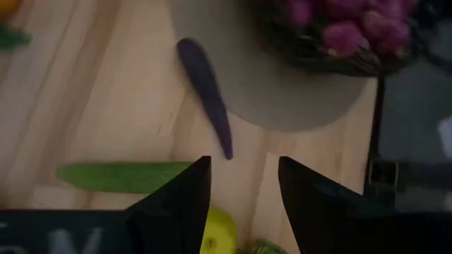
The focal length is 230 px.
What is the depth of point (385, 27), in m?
0.292
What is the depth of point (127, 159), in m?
0.283
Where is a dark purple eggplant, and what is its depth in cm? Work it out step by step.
Position in the image: (192, 55)
Edges: (184, 39), (231, 138)
Size in the image = √((231 - 184)² + (138 - 39)²) = 110 px
Actual size ≈ 14.1 cm
Distance = focal length × actual size / size in the image = 230 × 14.1 / 110 = 29.5 cm
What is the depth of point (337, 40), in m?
0.293
